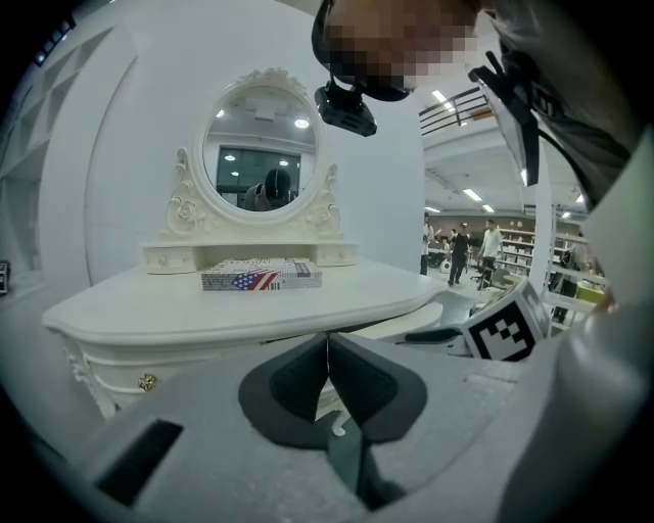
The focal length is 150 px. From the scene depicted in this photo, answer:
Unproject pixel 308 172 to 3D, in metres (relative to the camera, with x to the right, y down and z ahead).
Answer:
(-0.082, -0.375, 0.608)

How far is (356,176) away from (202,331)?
0.772 metres

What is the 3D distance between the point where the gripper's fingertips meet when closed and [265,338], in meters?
0.136

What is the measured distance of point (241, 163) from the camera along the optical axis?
49.8cm

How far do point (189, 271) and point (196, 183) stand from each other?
0.299 meters

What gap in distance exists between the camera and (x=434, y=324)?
0.260 meters

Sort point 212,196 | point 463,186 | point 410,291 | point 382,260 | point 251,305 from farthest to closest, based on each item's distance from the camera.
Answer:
point 463,186 > point 382,260 > point 212,196 > point 410,291 > point 251,305

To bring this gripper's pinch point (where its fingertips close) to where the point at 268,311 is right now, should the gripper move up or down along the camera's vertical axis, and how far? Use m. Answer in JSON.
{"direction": "down", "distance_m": 0.027}

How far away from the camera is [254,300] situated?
0.254m

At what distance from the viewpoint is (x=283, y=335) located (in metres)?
0.200

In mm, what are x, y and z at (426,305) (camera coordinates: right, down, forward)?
(229, 108, 313)

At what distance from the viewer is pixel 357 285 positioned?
0.363 m

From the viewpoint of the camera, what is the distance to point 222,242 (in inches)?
15.59

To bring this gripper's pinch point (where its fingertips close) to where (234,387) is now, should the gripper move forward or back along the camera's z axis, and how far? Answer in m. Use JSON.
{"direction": "back", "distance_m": 0.063}

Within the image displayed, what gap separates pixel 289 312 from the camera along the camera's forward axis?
0.227 metres

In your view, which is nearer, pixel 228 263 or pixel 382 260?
pixel 228 263

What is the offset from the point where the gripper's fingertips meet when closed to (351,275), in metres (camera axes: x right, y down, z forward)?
(0.062, -0.006, 0.342)

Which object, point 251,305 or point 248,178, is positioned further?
point 248,178

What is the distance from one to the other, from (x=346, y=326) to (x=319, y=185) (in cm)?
54.2

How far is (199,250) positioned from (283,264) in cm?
25.5

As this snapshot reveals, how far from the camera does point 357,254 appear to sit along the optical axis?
59.6cm

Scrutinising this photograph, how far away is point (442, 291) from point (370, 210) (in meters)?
0.515

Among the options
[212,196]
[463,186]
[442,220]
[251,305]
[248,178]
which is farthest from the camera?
[442,220]

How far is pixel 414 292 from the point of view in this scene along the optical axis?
317 mm

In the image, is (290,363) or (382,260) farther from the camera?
(382,260)

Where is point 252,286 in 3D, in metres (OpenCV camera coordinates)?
(-0.153, 0.056, 0.297)

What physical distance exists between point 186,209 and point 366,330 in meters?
0.630
